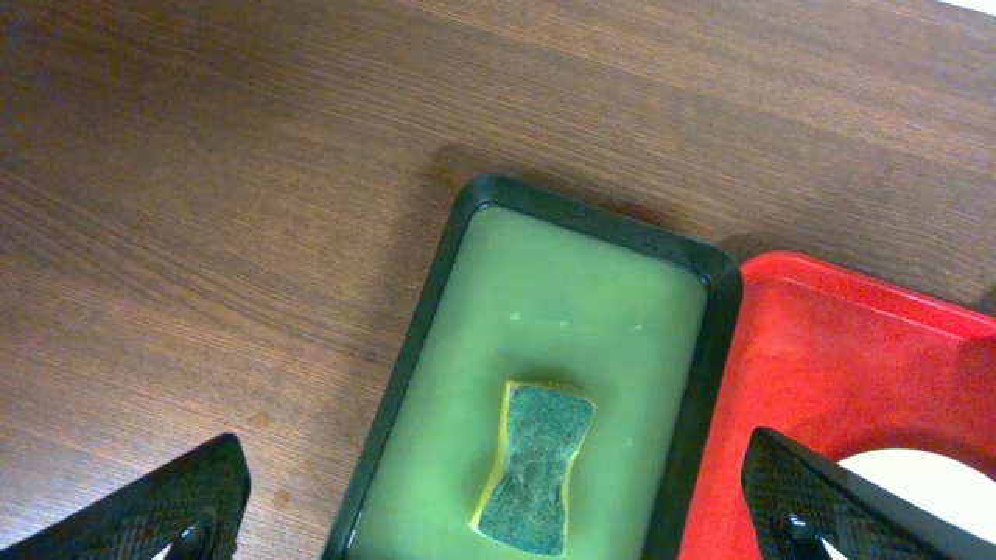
<question>How much further along its pointing direction must the tool tip go to reach the level of the sponge in centimeters? No need to be exact.</question>
<answer>~13 cm</answer>
<question>what in-plane offset gets the end effector aligned with the sponge in the wrist cam view
In centimeters, please. No need to be exact.</question>
<answer>Right: 1 cm, then down: 18 cm</answer>
